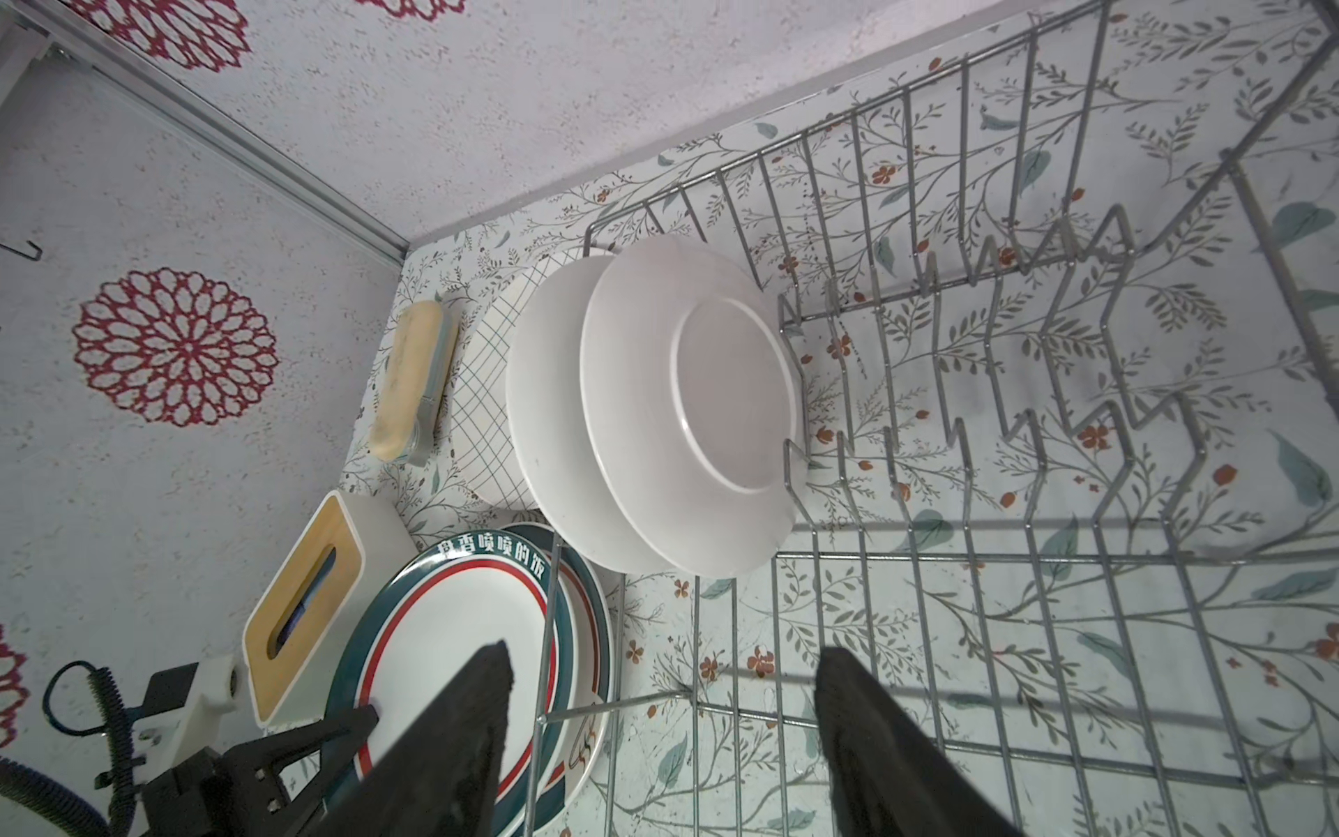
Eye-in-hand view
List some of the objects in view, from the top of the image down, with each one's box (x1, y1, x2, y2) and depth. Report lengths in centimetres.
1. metal dish rack: [535, 0, 1339, 835], 26.6 cm
2. white bowl: [580, 236, 803, 578], 22.4 cm
3. white bowl: [506, 255, 670, 574], 22.0 cm
4. yellow sponge: [368, 301, 458, 465], 52.3 cm
5. beige knife block: [243, 490, 416, 727], 42.1 cm

